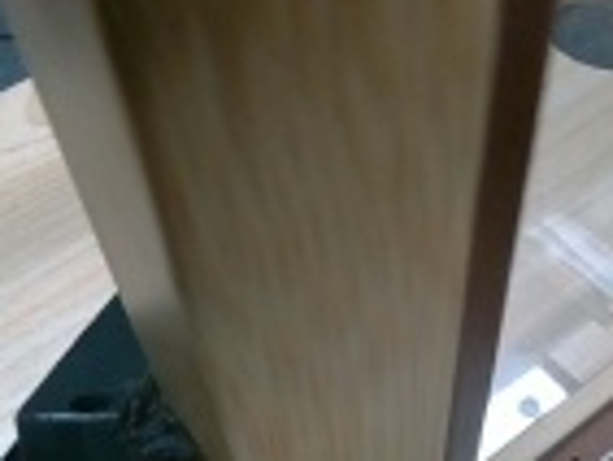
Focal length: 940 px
<question>Kindly provide the distance between the point at (610, 167) and the point at (593, 2). I need it in millimetres. Tell me briefly.</question>
<answer>Just about 72 mm.</answer>
<question>distance from the point at (263, 415) to the point at (102, 419), in millimetres? Answer in a sentence.</question>
<answer>It comes to 17 mm.</answer>
<question>Tell me the distance between the camera and the point at (341, 306). I need it in millimetres. Tell me briefly.</question>
<answer>Roughly 61 mm.</answer>
<question>Estimate the distance between the camera and the point at (593, 2). I need it in millimetres. Answer in a sentence.</question>
<answer>The point at (593, 2) sits about 316 mm away.</answer>
<question>dist the point at (341, 306) to the point at (84, 454), in millimetres? Tell me briefly.</question>
<answer>28 mm or so.</answer>
<question>Estimate depth: the point at (263, 415). I need it in millimetres. Answer in a sentence.</question>
<answer>It's roughly 65 mm from the lens.</answer>
<question>What's the depth to the point at (102, 419), in millimetres? Tell me briefly.</question>
<answer>Roughly 76 mm from the viewpoint.</answer>
<question>Camera-to-point at (610, 167) range, in millimetres? Answer in a sentence.</question>
<answer>It's 273 mm away.</answer>
